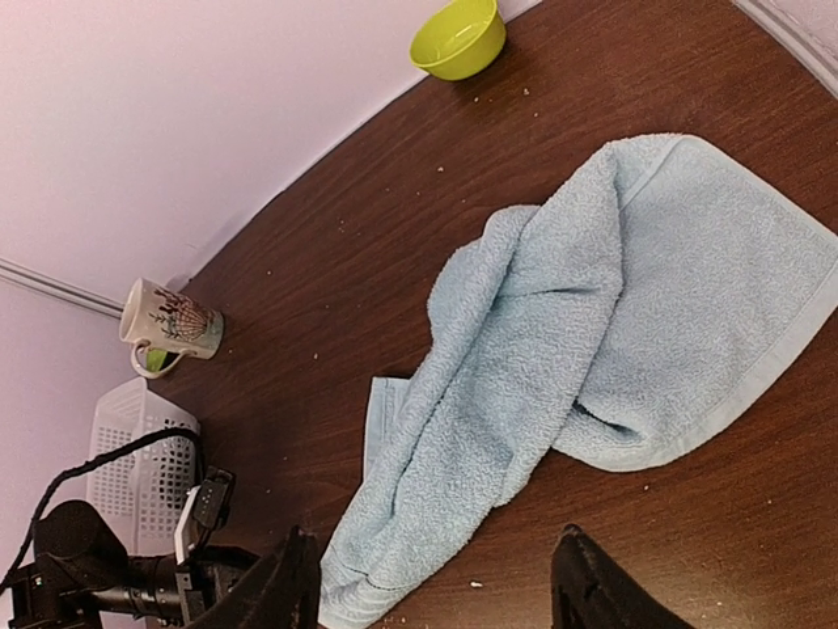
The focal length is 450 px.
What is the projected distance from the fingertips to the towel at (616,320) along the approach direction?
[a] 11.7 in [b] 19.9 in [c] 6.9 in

c

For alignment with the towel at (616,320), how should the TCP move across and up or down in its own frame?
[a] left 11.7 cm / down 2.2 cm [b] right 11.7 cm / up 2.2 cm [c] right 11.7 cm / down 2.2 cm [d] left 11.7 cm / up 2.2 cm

c

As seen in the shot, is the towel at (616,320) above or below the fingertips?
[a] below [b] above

b

